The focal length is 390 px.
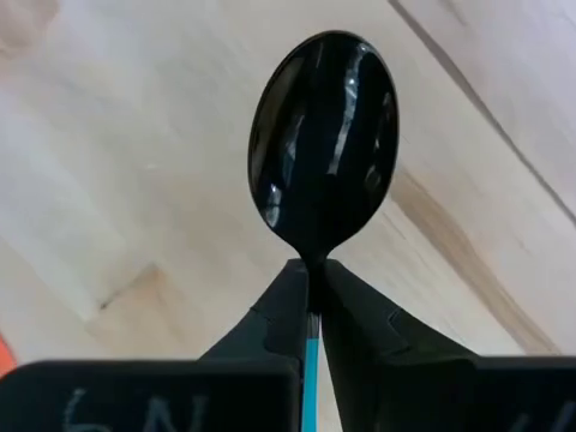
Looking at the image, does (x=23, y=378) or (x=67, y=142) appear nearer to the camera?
(x=23, y=378)

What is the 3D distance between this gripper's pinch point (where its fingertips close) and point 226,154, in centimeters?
6.6

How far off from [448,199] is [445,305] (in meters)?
0.042

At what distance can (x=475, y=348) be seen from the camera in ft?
0.513

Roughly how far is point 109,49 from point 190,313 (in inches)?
4.25

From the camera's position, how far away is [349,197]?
93 mm

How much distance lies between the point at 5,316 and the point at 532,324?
0.220 m

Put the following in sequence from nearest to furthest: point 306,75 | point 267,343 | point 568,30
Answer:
1. point 267,343
2. point 306,75
3. point 568,30

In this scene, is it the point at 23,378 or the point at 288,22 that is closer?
the point at 23,378

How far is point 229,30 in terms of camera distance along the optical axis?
0.463 feet

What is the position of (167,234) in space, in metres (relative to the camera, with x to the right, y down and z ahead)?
(-0.049, 0.007, 0.157)

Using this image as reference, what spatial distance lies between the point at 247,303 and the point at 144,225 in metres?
0.052

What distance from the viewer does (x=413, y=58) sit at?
0.454 feet

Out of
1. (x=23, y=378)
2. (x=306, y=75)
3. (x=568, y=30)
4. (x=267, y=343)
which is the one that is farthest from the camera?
(x=568, y=30)

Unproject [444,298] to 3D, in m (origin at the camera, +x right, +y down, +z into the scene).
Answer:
(0.061, 0.032, 0.154)

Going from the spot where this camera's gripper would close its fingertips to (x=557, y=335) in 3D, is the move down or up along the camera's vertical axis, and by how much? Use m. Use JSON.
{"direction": "down", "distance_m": 0.029}

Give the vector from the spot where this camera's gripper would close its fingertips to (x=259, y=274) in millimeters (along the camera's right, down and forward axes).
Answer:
(-21, 6, 48)

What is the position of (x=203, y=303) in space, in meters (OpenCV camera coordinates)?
(-0.035, 0.036, 0.161)

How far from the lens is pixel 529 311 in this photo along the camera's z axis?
0.152 m

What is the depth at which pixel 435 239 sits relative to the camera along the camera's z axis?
15.0 centimetres

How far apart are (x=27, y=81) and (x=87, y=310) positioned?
0.313 ft

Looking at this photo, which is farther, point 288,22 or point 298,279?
point 288,22

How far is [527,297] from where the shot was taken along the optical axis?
15.1cm

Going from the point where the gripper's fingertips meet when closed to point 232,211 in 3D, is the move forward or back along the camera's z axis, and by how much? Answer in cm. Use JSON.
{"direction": "forward", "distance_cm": 4.4}

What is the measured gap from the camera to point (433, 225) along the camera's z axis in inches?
5.86

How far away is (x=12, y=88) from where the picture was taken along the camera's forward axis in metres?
0.150

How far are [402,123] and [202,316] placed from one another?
11.0cm
